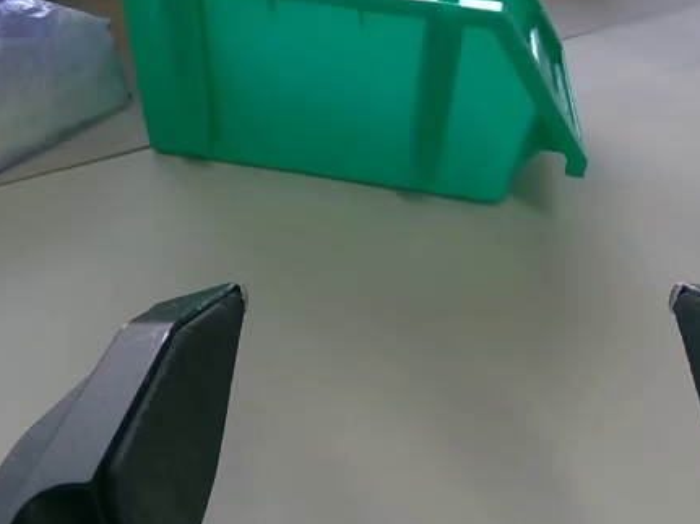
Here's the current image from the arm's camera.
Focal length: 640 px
Give an estimate of the distance between the surface at x=385, y=192 and the surface at x=445, y=122. I need it in centimetres.

4.1

I'd like the distance from the camera to the surface at x=369, y=140. I need it in centimetres.

23.3

How far does the surface at x=77, y=57 lie from the point of view of this shot (centimetres)?

24.9

How far off is the surface at x=57, y=20 from whoever took this picture (centimetres)?

23.3

Find the depth of the surface at x=205, y=424. I need it in centimetres.

8.4

